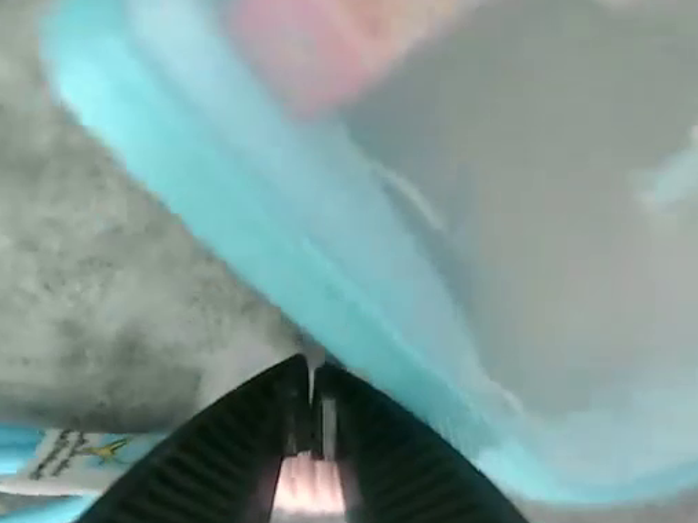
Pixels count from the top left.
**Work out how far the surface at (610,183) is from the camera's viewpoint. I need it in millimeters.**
Approx. 100 mm

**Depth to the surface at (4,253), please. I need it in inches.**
Approx. 4.3 in

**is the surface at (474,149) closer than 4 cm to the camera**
No

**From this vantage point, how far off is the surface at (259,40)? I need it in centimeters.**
Approx. 8.9 cm

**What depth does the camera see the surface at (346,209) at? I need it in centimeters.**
Approx. 10.3 cm

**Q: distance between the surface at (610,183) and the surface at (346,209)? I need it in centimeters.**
Approx. 4.3 cm

